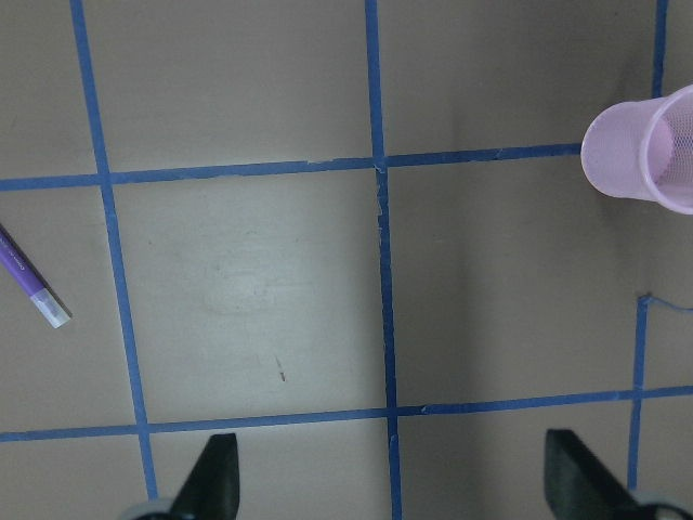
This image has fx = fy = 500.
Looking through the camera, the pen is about 44.3 cm away.
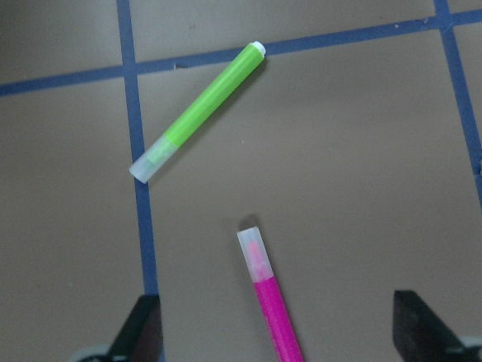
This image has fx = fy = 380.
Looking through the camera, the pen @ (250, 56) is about 27.6 cm away.
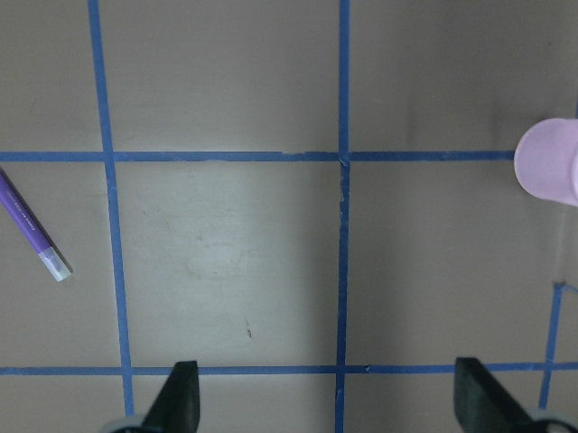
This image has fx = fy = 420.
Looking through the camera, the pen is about 42.1 cm away.
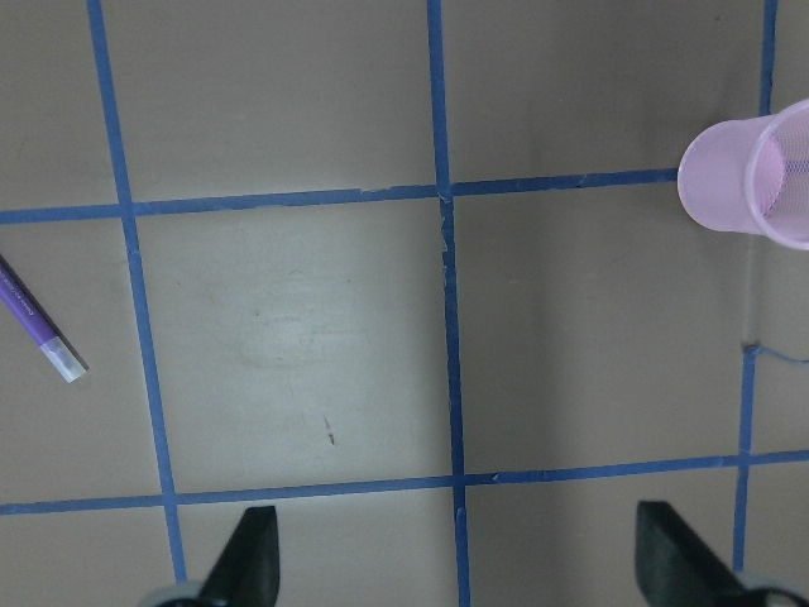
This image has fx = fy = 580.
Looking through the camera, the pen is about 44.6 cm away.
